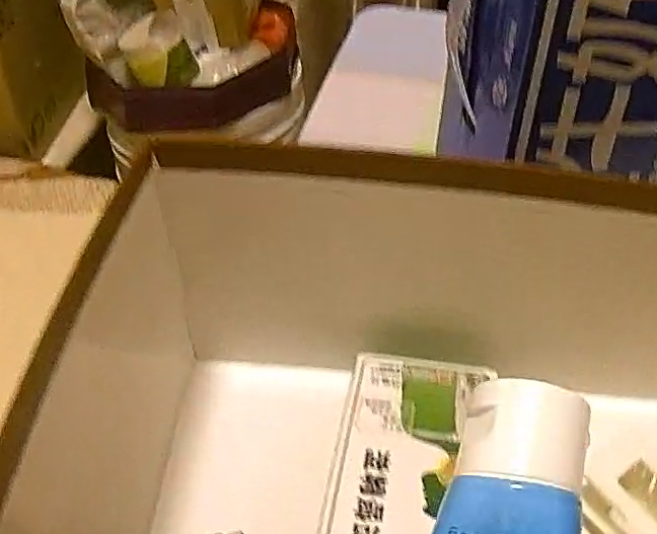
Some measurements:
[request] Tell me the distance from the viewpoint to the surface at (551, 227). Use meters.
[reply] Around 0.252 meters.
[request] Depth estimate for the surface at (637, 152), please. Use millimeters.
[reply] 321 millimeters, roughly.
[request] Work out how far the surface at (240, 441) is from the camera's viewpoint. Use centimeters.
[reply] That's 30.4 centimeters.
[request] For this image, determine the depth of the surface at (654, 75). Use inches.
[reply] The camera is 11.5 inches from the surface at (654, 75).
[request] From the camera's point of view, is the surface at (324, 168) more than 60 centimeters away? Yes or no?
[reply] No
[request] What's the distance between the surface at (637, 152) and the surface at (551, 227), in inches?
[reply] They're about 4.0 inches apart.
